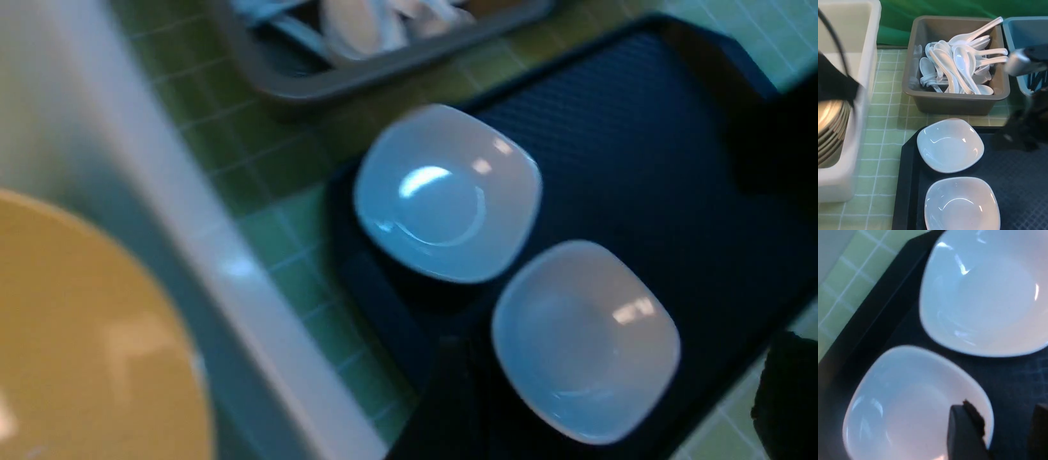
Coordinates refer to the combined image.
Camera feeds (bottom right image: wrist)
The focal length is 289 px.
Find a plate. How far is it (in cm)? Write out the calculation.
Pixel: (912, 402)
Opposite edges: (849, 402), (990, 402)
Apparent size = 990 - 849 = 141 px
True size ~ 13.3 cm
Distance from the camera = focal length * true size / apparent size = 289 * 13.3 / 141 = 27.3 cm
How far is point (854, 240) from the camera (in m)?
0.359
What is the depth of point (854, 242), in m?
0.358
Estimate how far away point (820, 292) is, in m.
0.364
